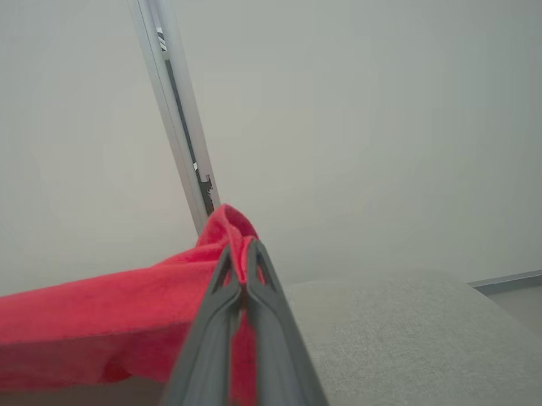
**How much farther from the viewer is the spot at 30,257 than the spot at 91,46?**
Approx. 11.5 centimeters.

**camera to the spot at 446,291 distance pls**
Approx. 37.9 centimeters.

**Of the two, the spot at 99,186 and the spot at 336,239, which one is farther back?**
The spot at 336,239.

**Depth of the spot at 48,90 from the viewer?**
Approx. 52.0 centimeters.

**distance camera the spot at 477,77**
Approx. 58.0 centimeters.

